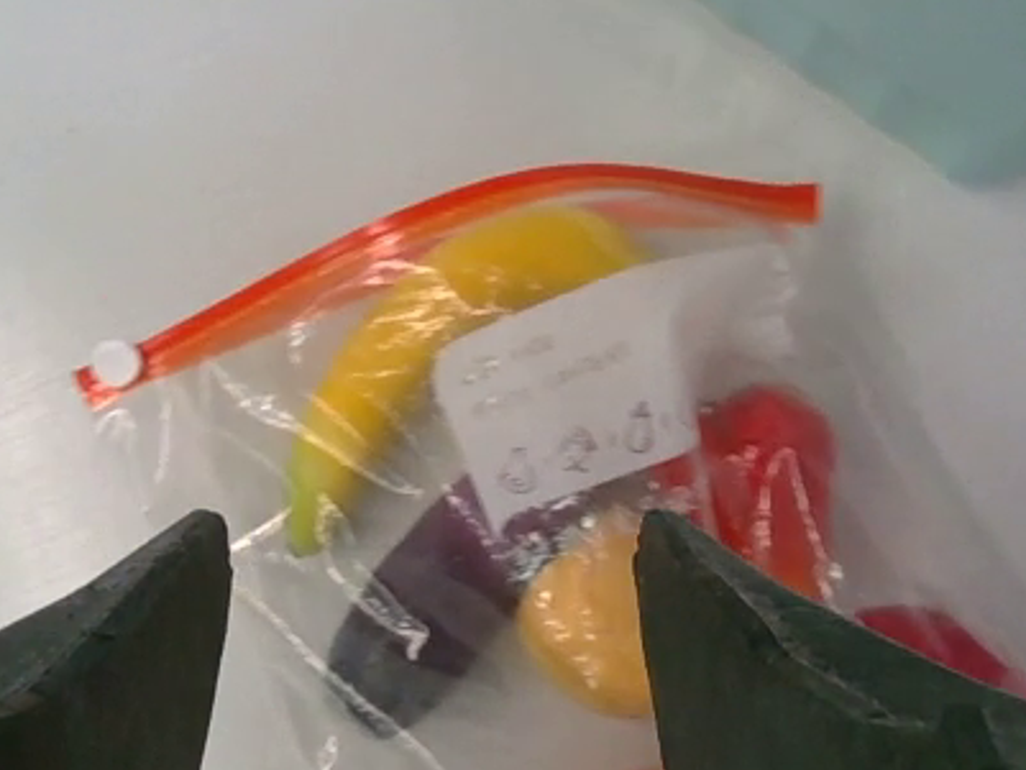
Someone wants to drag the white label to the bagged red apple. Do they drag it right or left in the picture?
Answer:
right
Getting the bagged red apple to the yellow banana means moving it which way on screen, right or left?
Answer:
left
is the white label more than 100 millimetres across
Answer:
no
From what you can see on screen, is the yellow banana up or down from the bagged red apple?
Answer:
up
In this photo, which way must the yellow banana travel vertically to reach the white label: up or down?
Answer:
down
